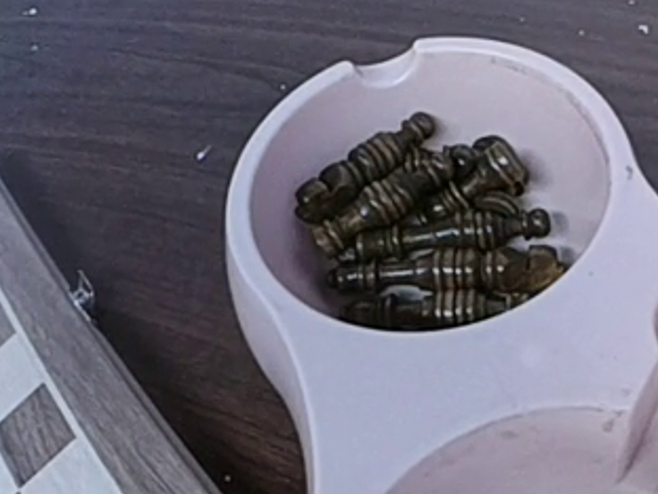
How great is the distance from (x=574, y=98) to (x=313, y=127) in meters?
0.098

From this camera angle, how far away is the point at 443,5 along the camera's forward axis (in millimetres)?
365

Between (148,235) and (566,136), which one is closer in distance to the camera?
(566,136)

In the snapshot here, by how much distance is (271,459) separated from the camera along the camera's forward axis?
24.1 centimetres

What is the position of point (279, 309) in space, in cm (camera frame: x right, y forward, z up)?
(-1.5, 21.4, -1.8)

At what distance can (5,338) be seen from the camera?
10.74 inches

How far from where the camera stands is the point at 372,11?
375 millimetres

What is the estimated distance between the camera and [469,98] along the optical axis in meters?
0.274

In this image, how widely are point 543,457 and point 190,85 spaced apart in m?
0.273

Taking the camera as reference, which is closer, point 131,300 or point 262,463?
point 262,463

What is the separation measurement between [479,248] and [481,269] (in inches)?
0.51

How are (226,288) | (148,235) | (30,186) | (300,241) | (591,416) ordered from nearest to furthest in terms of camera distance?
(591,416)
(300,241)
(226,288)
(148,235)
(30,186)

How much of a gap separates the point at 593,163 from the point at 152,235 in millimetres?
190

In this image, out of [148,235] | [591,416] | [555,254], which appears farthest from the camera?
[148,235]

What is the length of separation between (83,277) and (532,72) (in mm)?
197

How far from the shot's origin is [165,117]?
14.31 inches

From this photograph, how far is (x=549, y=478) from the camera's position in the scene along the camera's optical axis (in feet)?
0.624

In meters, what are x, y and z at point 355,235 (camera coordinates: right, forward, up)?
(0.010, 0.262, 0.004)

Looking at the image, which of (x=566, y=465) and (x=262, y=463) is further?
(x=262, y=463)

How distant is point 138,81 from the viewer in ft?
1.282

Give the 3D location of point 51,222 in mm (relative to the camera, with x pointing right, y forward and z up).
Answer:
(-138, 340, 14)

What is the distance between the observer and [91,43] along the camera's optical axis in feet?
1.414

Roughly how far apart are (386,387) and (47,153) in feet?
0.878
